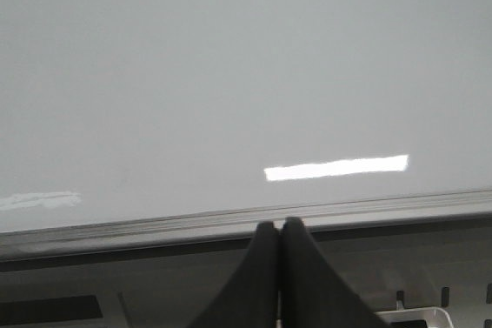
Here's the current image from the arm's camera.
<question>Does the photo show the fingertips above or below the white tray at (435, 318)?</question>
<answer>Above</answer>
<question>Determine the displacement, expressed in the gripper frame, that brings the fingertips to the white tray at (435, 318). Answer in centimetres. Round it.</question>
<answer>Right 14 cm, down 22 cm, forward 20 cm</answer>
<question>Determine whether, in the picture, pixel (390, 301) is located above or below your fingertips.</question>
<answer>Below</answer>
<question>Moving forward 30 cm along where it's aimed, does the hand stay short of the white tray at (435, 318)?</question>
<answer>No</answer>
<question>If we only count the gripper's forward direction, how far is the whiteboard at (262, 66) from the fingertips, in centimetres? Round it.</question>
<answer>23 cm</answer>
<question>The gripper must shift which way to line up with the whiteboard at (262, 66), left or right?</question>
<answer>Left</answer>
